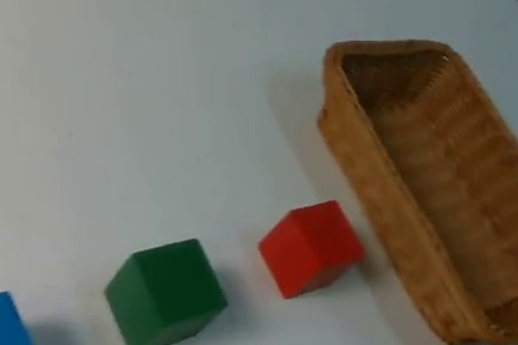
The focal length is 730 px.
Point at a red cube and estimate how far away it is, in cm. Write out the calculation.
Pixel: (309, 248)
Edge pixels: (270, 268), (350, 226)
Size in the image = sqrt((350 - 270)^2 + (268 - 226)^2) = 90 px
True size ≈ 6.9 cm
Distance = focal length * true size / size in the image = 730 * 6.9 / 90 = 56.0 cm
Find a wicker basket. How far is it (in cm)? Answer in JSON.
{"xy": [495, 266], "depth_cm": 70.3}
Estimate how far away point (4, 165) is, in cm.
49.6
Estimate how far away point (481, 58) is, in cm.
92.4
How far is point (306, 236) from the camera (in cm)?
52.9
